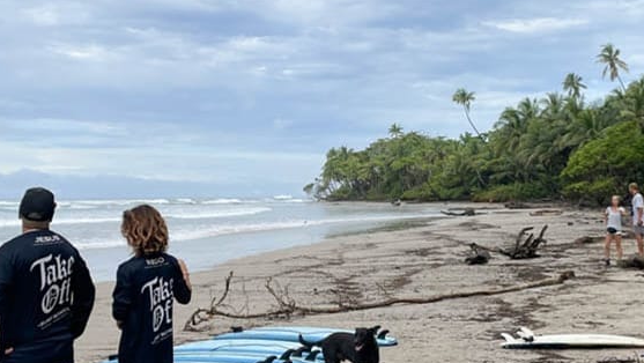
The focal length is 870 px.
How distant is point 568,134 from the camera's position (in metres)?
67.8

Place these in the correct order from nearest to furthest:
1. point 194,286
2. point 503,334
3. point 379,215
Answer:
point 503,334 → point 194,286 → point 379,215

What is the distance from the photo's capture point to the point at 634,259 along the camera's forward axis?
18.1 m

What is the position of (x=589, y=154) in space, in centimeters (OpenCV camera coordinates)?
(1661, -165, 5455)

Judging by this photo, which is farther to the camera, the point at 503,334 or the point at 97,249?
the point at 97,249

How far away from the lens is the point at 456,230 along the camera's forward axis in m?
36.9

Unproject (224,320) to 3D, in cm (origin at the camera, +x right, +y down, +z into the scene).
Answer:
(-144, 207, 1284)

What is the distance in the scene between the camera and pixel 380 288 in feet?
53.1

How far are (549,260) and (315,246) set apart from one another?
10.6 m

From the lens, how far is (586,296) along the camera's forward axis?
13704mm

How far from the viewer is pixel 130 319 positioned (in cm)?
489

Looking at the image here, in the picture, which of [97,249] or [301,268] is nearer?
[301,268]

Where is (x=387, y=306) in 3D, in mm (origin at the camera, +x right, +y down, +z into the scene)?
(1018, 1944, 13384)

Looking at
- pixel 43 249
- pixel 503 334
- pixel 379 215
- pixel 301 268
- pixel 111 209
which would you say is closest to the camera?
pixel 43 249

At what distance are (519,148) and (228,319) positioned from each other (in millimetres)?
66632

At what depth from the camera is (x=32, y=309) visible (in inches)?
167

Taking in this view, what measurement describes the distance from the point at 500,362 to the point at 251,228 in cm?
3719

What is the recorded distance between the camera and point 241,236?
38.3 metres

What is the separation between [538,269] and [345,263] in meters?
5.58

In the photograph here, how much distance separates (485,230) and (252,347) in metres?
27.8

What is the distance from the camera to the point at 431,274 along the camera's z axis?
1856 cm

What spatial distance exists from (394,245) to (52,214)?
24.4m

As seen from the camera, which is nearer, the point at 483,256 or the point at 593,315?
the point at 593,315
